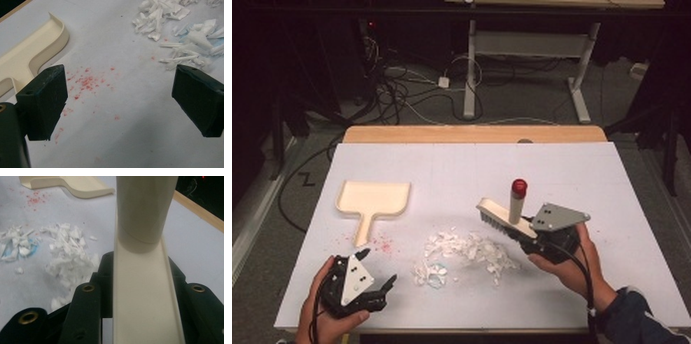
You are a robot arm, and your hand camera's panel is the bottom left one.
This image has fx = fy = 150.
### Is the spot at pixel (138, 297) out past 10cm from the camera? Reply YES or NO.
NO

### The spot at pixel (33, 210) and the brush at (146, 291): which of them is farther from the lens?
the spot at pixel (33, 210)

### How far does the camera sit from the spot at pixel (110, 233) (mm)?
about 285mm

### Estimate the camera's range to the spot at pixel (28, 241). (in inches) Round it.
about 10in

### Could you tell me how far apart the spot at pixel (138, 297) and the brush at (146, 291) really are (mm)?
about 5mm

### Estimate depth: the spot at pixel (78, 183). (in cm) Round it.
about 39cm

